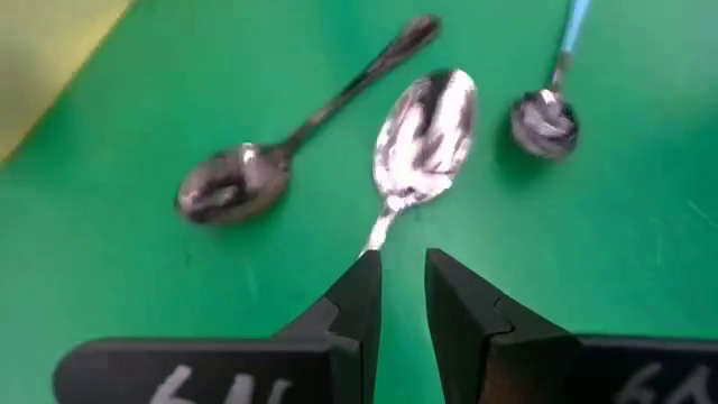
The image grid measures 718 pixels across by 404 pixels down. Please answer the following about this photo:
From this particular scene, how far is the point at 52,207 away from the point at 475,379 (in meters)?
0.212

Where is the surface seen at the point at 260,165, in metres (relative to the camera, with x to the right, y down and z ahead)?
(-0.047, -0.018, 0.170)

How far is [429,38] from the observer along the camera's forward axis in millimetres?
209

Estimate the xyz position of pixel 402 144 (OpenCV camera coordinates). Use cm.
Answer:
(1.9, -2.7, 16.6)

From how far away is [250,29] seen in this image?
21.4 cm

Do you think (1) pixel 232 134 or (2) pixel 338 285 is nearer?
(2) pixel 338 285

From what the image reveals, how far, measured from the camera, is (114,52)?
212 mm

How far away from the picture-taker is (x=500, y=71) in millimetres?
204

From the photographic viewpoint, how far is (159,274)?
16.8 centimetres

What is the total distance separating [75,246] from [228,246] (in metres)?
0.075

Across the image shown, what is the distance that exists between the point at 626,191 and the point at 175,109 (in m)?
0.238

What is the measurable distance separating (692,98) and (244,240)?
0.817 feet

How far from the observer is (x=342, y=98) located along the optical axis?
0.640 feet

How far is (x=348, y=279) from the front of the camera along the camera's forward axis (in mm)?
83

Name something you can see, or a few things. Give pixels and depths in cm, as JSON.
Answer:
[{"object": "orange-handled spoon", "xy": [421, 135], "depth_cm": 16.1}]

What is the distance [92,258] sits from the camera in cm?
17.1

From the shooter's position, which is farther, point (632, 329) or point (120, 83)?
point (120, 83)

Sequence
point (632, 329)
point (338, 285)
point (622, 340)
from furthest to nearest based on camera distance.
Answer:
point (632, 329) > point (338, 285) > point (622, 340)
